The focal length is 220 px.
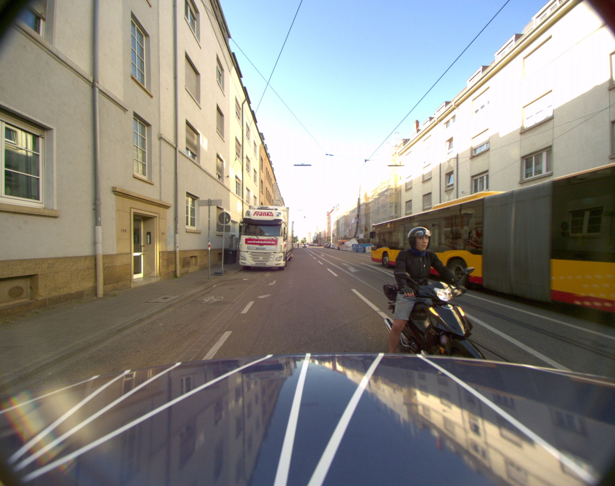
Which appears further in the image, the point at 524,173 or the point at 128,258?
the point at 524,173

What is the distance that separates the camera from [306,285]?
853 cm

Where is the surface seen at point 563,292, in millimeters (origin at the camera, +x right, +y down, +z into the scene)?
(5057, 931, 4293)

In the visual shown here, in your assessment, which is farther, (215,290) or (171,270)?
(171,270)

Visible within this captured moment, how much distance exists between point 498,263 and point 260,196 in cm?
2724

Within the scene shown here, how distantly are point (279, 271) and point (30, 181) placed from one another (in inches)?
369

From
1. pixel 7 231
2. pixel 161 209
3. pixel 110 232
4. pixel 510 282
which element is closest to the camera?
pixel 7 231

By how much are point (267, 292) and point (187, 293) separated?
2499mm

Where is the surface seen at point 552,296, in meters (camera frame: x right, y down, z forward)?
(5.01, 1.04, 4.42)

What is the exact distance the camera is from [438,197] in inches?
903

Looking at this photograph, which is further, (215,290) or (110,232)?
(215,290)

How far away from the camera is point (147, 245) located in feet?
25.4

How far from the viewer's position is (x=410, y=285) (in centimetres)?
259

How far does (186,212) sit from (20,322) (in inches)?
280

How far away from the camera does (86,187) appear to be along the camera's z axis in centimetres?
534

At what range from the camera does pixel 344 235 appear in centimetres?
6399

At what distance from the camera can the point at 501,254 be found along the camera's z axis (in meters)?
5.95

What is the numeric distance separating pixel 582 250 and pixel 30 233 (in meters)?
10.5

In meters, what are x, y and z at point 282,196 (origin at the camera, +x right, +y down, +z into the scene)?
(-7.73, -14.15, 63.11)

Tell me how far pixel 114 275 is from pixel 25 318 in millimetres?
2063

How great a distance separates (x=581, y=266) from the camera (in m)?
4.01

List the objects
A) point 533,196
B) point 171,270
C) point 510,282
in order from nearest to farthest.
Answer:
point 533,196
point 510,282
point 171,270

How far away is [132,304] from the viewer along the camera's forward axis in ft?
18.4
